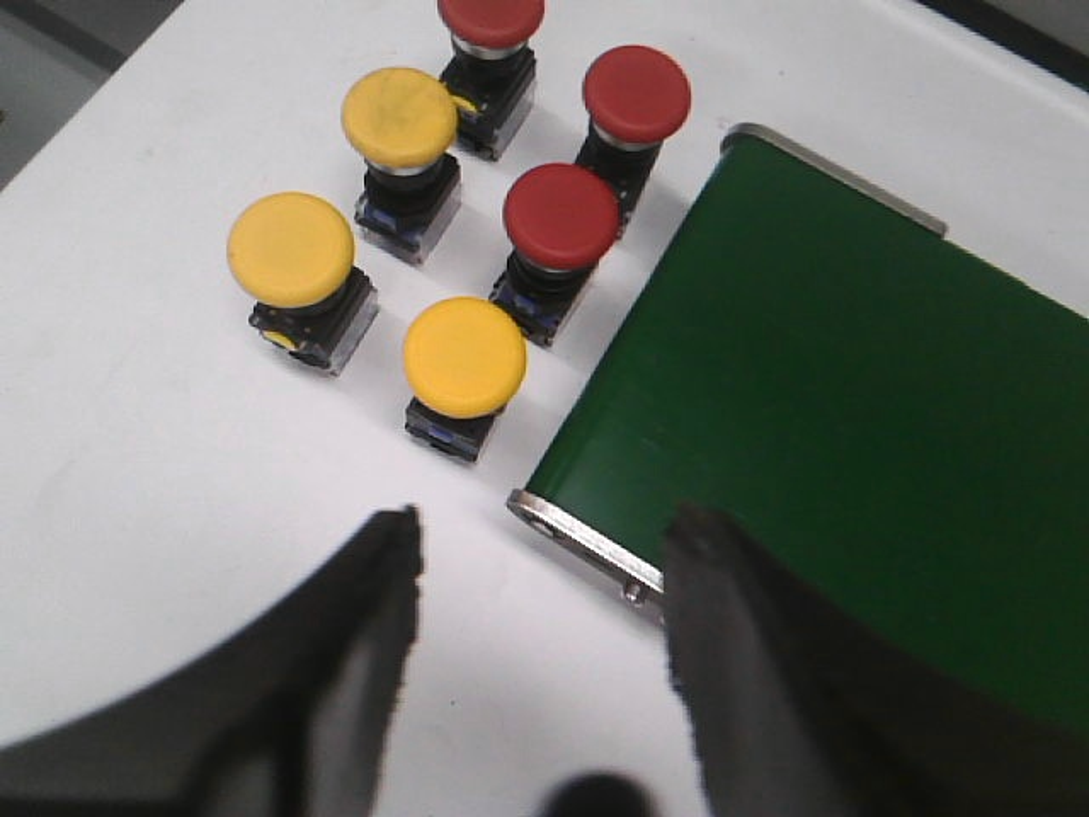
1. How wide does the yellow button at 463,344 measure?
3.7 cm
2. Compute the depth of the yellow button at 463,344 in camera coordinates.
25.3 cm
